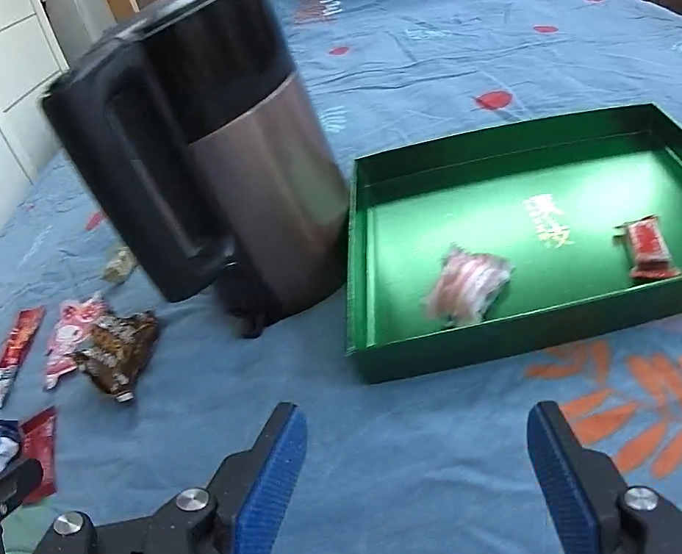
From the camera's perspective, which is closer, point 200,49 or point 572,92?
point 200,49

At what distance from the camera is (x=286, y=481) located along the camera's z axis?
4.03 inches

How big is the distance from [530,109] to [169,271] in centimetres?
38.8

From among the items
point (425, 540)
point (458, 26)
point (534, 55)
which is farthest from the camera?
point (458, 26)

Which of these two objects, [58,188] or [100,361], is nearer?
[100,361]

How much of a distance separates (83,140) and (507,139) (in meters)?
0.341

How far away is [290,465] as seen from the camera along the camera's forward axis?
0.106m

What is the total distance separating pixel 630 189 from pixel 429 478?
0.908 ft

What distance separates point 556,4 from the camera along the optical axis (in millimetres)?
719

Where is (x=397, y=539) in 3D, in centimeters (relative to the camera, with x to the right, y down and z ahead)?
(2.3, 12.9, 19.4)

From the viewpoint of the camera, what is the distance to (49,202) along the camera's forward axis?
788 millimetres

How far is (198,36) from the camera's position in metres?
0.211

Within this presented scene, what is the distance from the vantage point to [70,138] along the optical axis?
18.0 cm

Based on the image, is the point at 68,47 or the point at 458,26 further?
the point at 68,47

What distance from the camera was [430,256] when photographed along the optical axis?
0.328 meters

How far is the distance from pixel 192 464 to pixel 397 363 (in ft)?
0.493

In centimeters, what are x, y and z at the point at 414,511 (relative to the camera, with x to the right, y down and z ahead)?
(3.3, 11.6, 20.1)

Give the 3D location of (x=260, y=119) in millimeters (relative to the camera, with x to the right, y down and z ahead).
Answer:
(-50, -94, 258)

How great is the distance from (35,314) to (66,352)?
0.148 m

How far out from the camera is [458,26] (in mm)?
728

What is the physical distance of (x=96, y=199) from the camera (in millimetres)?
207

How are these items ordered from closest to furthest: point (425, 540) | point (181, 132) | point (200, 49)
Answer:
1. point (425, 540)
2. point (200, 49)
3. point (181, 132)

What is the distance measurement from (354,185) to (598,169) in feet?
0.693
